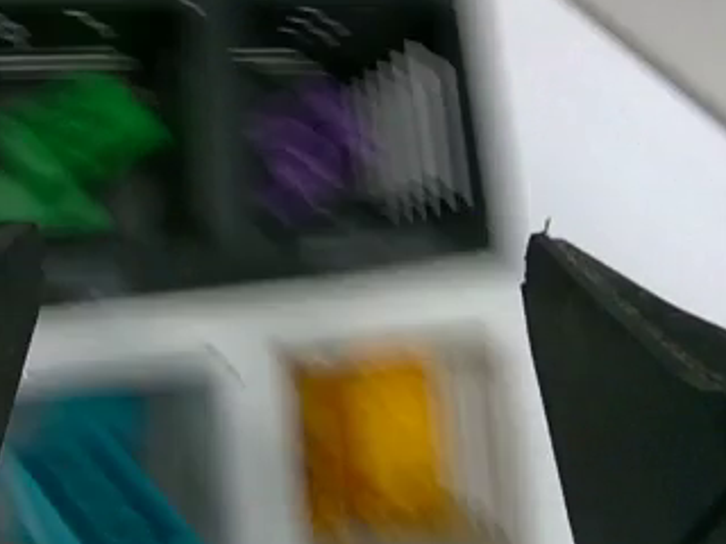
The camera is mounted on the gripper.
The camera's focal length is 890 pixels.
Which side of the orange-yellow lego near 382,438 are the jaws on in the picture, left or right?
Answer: left
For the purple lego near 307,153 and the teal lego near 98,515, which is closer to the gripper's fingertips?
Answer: teal lego
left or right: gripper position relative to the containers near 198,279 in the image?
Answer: right
